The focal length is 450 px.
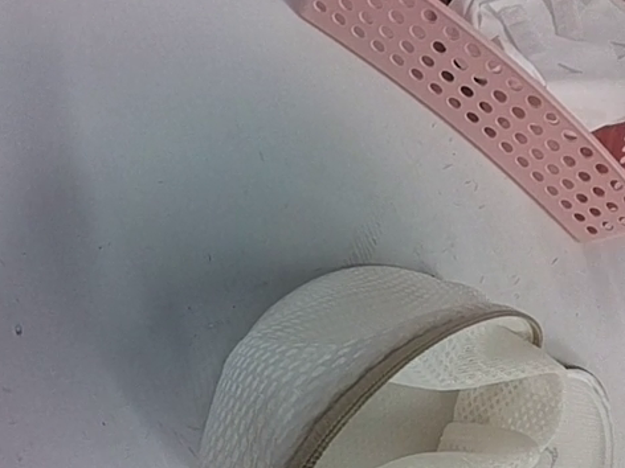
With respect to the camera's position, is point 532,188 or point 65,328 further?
point 532,188

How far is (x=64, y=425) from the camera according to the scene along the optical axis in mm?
189

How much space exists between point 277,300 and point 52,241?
0.406ft

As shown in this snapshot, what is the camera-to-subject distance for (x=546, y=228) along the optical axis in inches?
11.61

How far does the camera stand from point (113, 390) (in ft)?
0.657

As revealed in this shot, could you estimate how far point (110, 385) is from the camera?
0.658 feet

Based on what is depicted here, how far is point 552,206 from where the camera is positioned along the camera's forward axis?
0.947ft

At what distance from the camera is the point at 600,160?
22.6 cm

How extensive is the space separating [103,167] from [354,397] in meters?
0.197

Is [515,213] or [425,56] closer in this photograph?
[425,56]

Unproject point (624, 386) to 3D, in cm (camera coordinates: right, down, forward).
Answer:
(25.1, 11.7, 28.7)

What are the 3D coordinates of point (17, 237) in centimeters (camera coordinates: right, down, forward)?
(-15.6, 0.0, 20.5)

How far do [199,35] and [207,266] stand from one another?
0.483 ft

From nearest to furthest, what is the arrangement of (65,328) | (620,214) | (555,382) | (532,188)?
(555,382)
(65,328)
(620,214)
(532,188)

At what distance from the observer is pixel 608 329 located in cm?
29.3

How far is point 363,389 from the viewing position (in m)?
0.090

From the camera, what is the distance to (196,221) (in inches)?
9.15

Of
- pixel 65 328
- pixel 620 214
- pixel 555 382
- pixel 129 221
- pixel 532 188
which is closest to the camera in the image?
pixel 555 382

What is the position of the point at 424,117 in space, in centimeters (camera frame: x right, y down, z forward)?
(7.4, -7.8, 28.8)

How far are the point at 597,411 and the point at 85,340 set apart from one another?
336mm

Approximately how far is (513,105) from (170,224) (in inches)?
8.00

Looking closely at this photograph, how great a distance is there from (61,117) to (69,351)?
13.1 centimetres

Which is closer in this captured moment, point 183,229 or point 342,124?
point 183,229
